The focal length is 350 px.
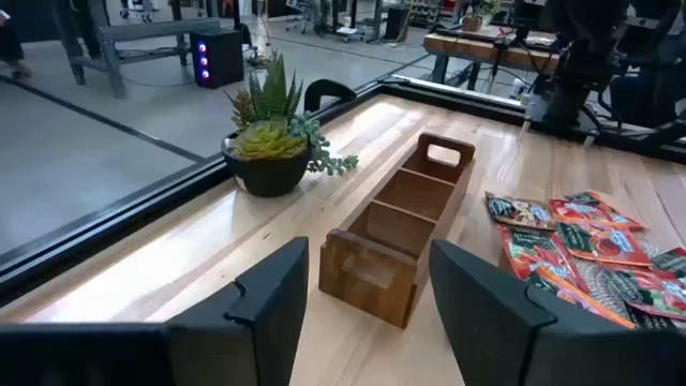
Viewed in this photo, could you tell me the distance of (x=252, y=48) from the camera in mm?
3802

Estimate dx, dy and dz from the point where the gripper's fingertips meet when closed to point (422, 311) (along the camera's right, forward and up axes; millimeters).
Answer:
(53, 174, -75)

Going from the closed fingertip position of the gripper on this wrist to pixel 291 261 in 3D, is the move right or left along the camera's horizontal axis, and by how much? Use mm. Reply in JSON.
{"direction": "left", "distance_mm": 24}

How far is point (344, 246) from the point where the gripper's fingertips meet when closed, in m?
0.148

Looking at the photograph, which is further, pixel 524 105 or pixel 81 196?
pixel 81 196

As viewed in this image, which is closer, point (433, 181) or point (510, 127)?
point (433, 181)

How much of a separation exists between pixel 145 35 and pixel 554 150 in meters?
3.313

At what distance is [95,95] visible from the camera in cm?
293.9

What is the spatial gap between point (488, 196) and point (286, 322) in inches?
16.06

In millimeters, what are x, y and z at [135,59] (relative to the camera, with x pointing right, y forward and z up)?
(-1946, 3187, 1266)

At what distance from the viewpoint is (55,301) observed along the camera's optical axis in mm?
262

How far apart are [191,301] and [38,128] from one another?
9.668ft

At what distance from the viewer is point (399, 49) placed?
4.889 meters

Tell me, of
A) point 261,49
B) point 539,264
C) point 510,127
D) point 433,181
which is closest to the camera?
point 539,264

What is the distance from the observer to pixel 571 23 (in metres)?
0.472

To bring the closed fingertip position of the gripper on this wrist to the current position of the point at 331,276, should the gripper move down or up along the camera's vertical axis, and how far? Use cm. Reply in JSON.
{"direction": "down", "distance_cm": 4.5}

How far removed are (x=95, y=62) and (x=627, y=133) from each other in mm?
3654

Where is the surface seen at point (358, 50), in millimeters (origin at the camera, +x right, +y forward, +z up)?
(175, 4644, 1946)

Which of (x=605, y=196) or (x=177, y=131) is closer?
(x=605, y=196)

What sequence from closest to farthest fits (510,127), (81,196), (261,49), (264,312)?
(264,312) → (510,127) → (81,196) → (261,49)

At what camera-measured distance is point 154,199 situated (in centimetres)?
35.2

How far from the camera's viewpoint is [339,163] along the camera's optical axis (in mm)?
457

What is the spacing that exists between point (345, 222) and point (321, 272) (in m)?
0.045

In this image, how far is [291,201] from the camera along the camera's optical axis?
1.314 feet

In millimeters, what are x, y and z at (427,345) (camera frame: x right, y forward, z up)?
(61, 257, -111)

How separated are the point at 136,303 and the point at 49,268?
0.281 feet

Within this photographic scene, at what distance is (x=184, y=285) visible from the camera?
28.5cm
